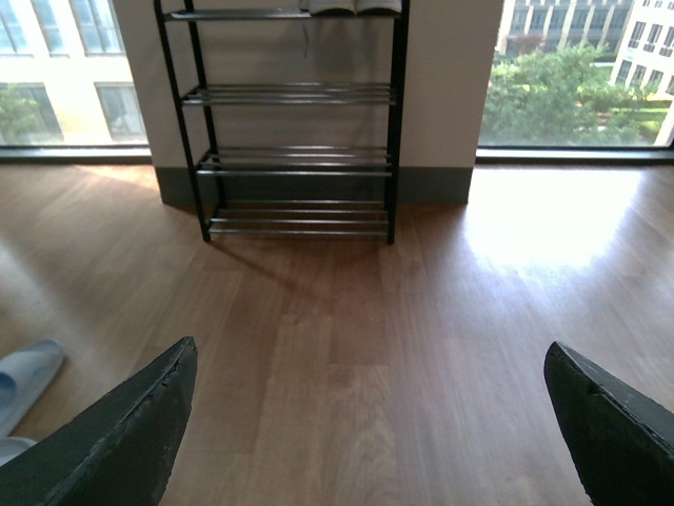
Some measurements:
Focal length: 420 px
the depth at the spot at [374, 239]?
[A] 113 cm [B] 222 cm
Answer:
[A]
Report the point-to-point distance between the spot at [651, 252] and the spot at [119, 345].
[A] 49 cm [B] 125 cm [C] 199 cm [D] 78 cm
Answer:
[B]
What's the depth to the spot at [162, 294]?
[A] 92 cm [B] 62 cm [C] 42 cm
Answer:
[A]
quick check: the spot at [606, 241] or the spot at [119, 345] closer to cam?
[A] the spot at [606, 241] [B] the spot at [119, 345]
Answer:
[B]
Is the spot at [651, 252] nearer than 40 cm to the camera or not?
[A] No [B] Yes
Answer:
[A]
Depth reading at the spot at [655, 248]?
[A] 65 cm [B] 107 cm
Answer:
[B]
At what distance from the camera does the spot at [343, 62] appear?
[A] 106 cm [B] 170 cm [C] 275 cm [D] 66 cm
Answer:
[A]
